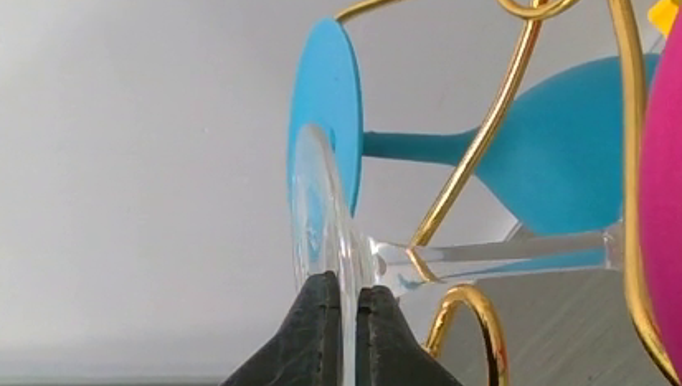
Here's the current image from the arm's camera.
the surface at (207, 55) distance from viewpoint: 54.9 cm.
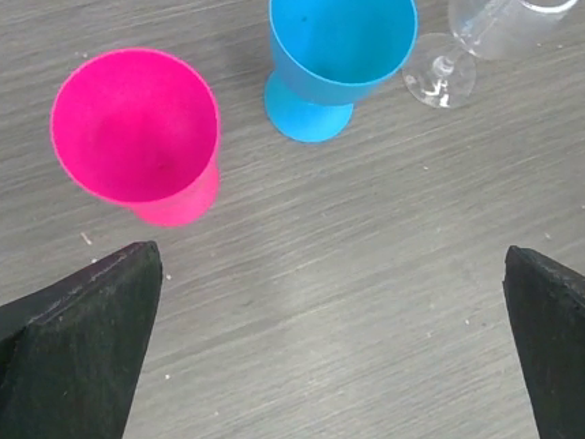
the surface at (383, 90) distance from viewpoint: 49.4 cm.
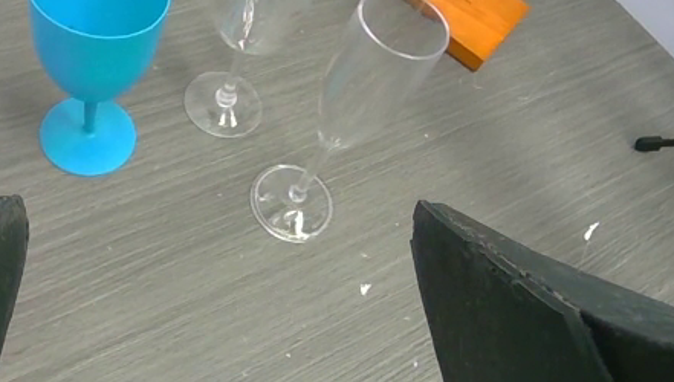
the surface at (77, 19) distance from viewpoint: 41.8 cm.
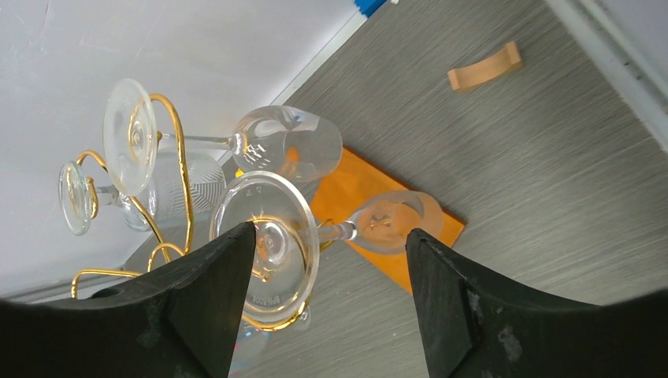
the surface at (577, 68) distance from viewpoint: 35.6 cm.
